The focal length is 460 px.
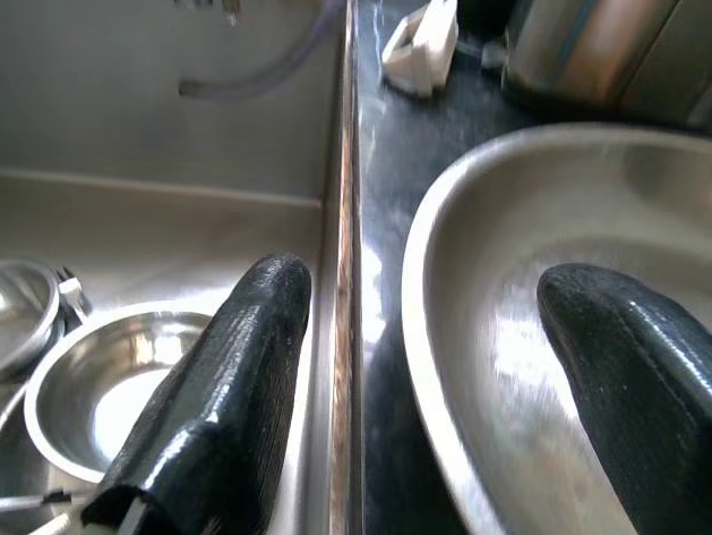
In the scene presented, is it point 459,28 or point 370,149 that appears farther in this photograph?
point 459,28

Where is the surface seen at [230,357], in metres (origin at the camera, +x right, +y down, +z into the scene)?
(-0.017, 0.012, 0.063)

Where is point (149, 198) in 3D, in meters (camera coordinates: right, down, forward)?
(-0.225, -0.075, 0.493)

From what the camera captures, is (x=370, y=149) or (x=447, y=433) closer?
(x=447, y=433)

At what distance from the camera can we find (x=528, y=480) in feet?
0.342

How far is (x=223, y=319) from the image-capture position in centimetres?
7.1

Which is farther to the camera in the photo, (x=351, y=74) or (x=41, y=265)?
(x=41, y=265)

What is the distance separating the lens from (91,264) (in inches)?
16.74

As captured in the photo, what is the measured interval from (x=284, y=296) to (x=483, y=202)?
8.2 cm

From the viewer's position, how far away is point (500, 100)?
24.1 cm

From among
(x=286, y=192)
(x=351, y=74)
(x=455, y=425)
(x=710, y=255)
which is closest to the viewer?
(x=455, y=425)

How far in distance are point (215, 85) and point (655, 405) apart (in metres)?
0.442

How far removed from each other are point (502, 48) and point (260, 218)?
310 mm

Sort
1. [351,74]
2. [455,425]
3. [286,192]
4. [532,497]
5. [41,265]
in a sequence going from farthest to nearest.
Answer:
[286,192] → [41,265] → [351,74] → [532,497] → [455,425]

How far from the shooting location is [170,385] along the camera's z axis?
0.061 m

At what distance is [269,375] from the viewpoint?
6.6 cm

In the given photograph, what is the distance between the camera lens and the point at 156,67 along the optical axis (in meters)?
0.409

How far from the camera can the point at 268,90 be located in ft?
1.394

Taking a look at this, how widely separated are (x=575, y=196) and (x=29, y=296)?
15.67 inches

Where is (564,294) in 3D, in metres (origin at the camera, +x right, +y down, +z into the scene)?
(0.041, 0.005, 0.089)

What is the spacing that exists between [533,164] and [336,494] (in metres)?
0.114

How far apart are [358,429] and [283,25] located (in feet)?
1.220

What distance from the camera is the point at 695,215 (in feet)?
0.515
